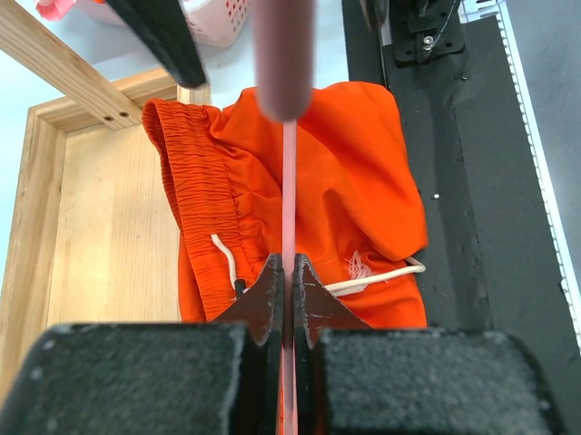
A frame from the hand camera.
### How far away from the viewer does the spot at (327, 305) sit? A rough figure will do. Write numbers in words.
nine centimetres

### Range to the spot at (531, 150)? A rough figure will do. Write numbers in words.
thirty-two centimetres

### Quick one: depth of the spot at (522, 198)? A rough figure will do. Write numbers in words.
thirty-one centimetres

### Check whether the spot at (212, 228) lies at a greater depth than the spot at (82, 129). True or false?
false

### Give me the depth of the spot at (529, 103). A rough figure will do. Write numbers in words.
thirty-three centimetres

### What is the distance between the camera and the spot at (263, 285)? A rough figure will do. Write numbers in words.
eleven centimetres

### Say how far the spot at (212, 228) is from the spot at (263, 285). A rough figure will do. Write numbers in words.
twenty centimetres

